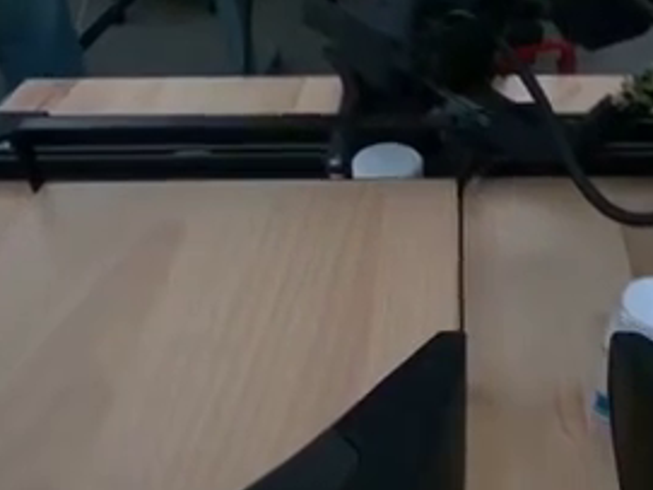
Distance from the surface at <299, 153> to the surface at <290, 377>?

42 centimetres.

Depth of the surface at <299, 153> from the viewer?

68 centimetres.

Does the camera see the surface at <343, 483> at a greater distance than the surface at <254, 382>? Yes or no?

No.

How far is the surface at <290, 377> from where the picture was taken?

28 centimetres.

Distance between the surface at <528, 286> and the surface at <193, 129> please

34 centimetres.

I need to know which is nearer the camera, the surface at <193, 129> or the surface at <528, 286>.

The surface at <528, 286>.

